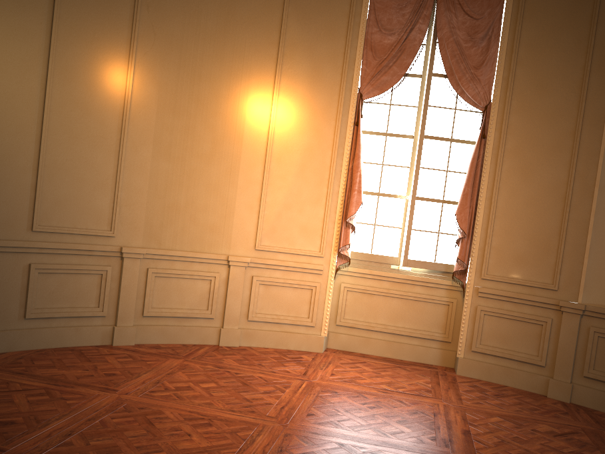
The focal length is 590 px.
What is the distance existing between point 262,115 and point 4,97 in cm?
225

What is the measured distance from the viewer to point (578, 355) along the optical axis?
5161 mm

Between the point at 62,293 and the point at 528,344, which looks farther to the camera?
the point at 528,344

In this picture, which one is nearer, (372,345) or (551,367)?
(551,367)

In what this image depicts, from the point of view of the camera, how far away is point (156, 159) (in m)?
5.43

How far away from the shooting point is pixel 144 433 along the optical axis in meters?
3.39

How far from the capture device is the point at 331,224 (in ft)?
19.5

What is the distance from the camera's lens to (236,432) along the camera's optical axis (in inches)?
140

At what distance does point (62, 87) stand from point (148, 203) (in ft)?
3.89

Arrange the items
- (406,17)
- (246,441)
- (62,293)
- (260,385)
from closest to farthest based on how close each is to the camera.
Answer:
(246,441) → (260,385) → (62,293) → (406,17)

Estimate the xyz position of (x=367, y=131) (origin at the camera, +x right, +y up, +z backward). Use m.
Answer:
(0.68, 1.00, -6.17)

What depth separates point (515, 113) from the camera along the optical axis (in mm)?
5594

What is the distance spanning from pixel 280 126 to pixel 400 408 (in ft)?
9.61

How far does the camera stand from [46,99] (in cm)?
476

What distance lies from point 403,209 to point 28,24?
372cm

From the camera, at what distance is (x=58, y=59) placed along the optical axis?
4831 mm

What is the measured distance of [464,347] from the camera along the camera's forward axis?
570 cm

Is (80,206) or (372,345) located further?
(372,345)

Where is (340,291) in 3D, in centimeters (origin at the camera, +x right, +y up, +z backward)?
(40, -67, -619)

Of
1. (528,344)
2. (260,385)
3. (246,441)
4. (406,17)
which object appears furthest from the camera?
(406,17)

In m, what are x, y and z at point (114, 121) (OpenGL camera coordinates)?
(-1.62, 0.91, -5.19)

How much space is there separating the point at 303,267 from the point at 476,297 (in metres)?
1.72

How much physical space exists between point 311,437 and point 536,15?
4.37 metres
